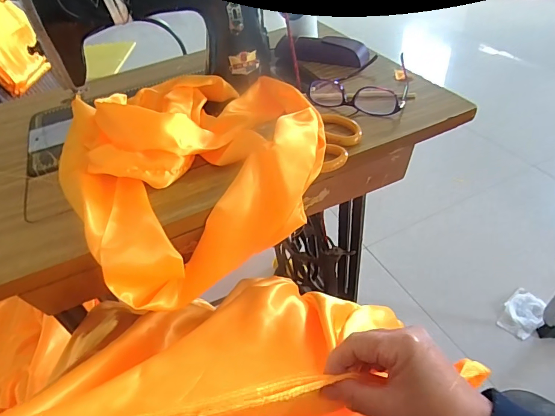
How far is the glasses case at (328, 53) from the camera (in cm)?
63.1
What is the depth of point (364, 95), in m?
0.526
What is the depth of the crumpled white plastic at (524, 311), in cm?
106.4
